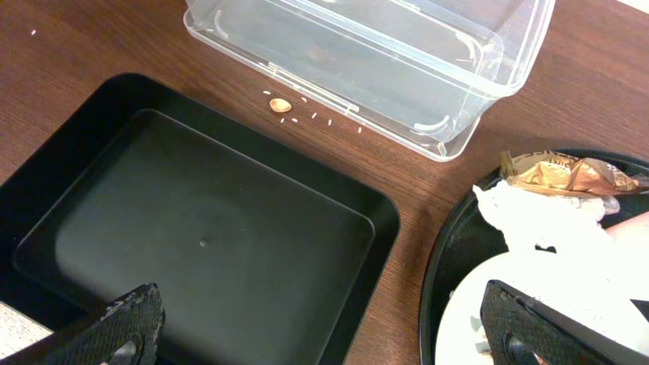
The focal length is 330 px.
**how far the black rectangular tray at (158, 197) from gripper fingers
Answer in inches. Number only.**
9.2

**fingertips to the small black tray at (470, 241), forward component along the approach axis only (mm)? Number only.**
168

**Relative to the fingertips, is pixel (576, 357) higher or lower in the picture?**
lower

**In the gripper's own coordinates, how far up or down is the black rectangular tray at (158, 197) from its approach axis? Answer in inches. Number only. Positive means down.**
2.4

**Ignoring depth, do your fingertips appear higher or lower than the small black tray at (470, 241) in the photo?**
lower

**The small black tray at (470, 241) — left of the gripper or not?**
no

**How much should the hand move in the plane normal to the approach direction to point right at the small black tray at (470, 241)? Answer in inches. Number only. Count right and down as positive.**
(5.0, 4.0)

